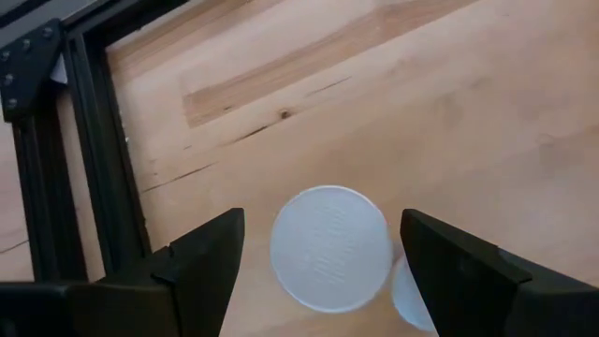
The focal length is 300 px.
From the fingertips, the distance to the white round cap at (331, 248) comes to 0.4 in.
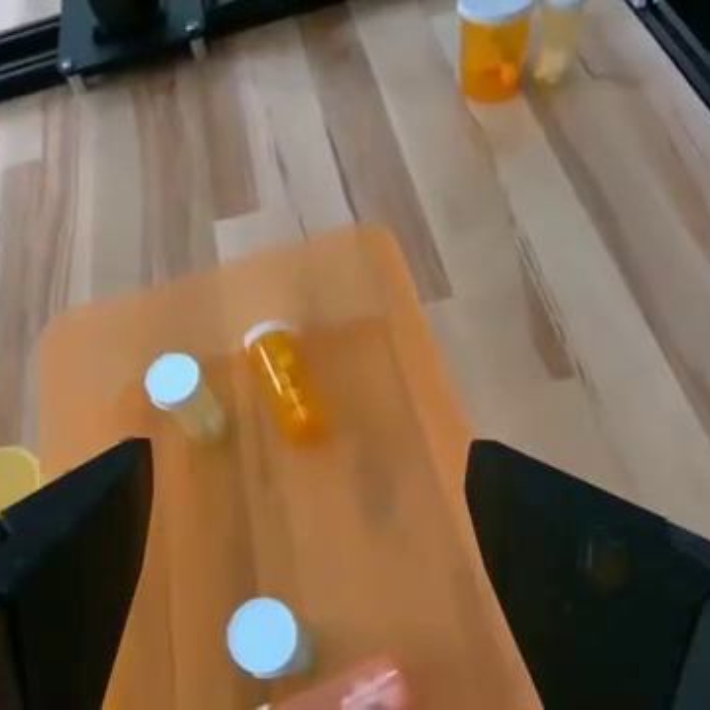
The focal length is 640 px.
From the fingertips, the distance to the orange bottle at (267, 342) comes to 9.7 in.
